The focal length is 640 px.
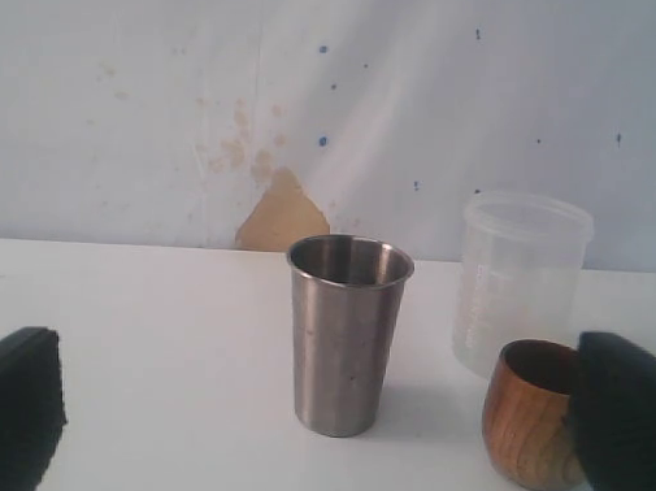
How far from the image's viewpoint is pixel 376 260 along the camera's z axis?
0.47 m

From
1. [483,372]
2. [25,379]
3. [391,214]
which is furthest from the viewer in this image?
[391,214]

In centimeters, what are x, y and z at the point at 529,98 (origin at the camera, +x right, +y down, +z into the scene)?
(22.5, -16.5, 71.3)

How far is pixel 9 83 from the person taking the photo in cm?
67.4

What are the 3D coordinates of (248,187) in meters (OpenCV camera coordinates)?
(-0.092, -0.067, 0.733)

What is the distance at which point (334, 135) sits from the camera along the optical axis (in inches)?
28.19

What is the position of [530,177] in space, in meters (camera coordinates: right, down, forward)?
(0.235, -0.080, 0.749)

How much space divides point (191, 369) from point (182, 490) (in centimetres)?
13.1

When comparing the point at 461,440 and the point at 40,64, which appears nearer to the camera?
the point at 461,440

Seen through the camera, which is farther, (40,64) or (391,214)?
(391,214)

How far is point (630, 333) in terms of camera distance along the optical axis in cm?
64.3

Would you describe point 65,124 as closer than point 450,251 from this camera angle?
Yes

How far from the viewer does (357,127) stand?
0.71m

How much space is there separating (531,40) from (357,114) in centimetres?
20.3

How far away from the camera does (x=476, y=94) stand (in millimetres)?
709

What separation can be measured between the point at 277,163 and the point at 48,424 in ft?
2.04

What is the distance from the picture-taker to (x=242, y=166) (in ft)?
2.37

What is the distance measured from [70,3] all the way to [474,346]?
524mm

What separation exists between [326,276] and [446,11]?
35.5cm

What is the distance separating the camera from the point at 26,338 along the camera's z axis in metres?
0.11

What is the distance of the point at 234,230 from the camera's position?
75.2 cm

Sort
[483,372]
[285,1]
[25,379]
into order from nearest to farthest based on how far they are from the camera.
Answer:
1. [25,379]
2. [483,372]
3. [285,1]

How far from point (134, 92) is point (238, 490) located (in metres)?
0.45
